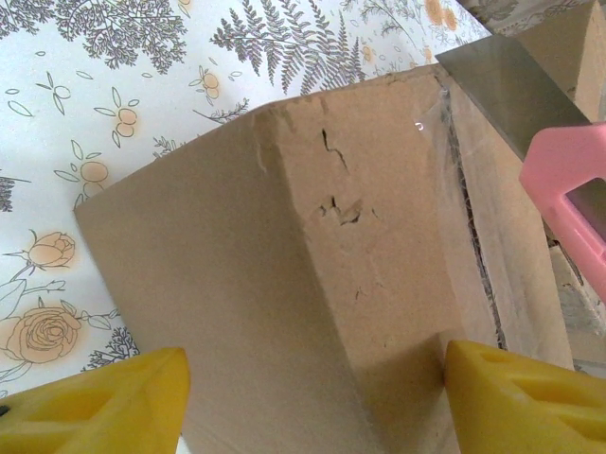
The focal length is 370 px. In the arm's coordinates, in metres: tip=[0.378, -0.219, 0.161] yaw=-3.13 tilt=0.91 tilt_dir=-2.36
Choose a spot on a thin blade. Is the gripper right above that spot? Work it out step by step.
Thin blade: pixel (512, 90)
Going straight down, the gripper lands at: (313, 362)
Gap right in the image ≈ 0.034 m
Gap up in the image ≈ 0.069 m
Image right, in the arm's axes = (cos(yaw), sin(yaw)) = (cos(-3.13), sin(-3.13)) = (-1.000, -0.012)
Image up, in the arm's axes = (-sin(yaw), cos(yaw)) = (0.012, -1.000)
Move = gap right · image right + gap up · image up = 0.034 · (-1.000, -0.012) + 0.069 · (0.012, -1.000) = (-0.033, -0.069) m
Goal = tip + move = (0.378, -0.219) + (-0.033, -0.069) = (0.345, -0.288) m
Distance to move = √((-0.033)² + (-0.069)²) = 0.076 m
Lined up (within 0.02 m)? 0.076 ≥ 0.02, so no
